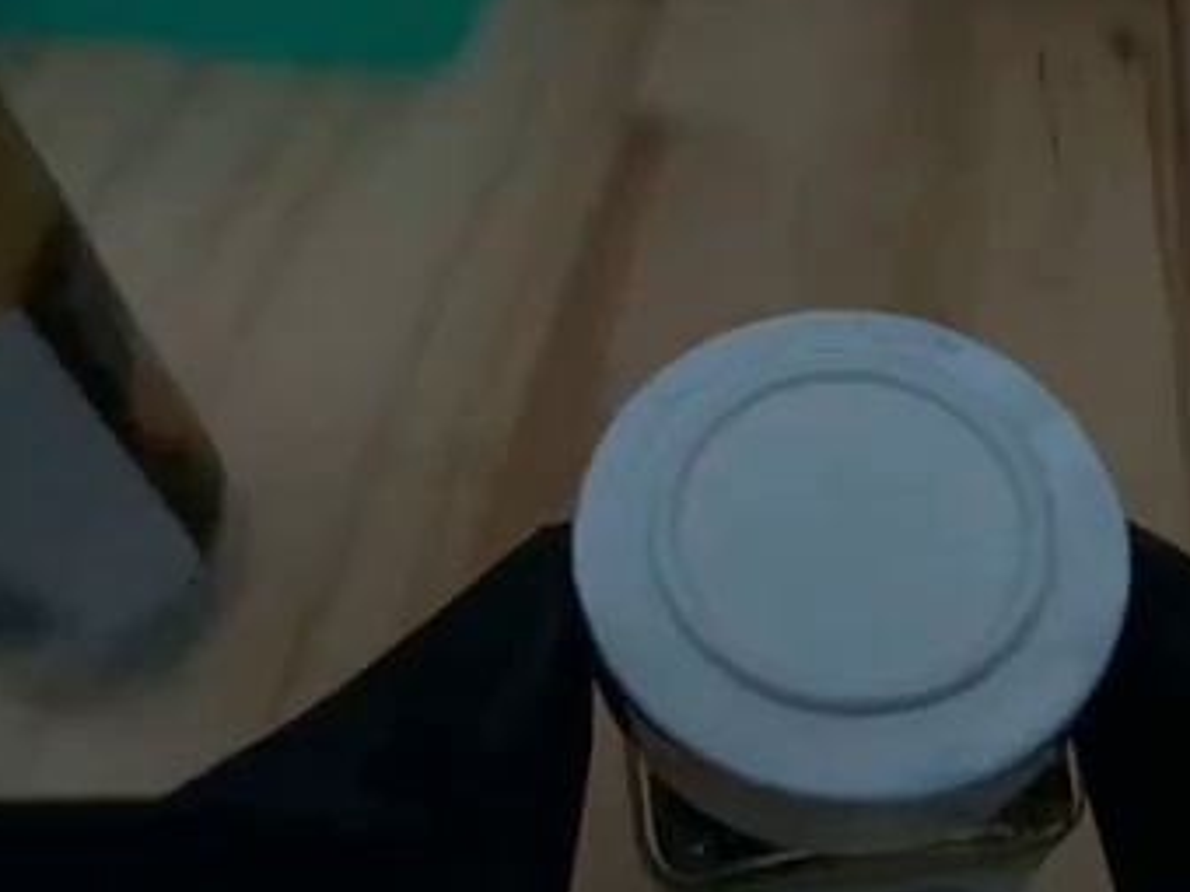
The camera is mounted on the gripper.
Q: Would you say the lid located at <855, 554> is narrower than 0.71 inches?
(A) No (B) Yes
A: A
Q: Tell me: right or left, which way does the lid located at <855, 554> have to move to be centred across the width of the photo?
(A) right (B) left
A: B
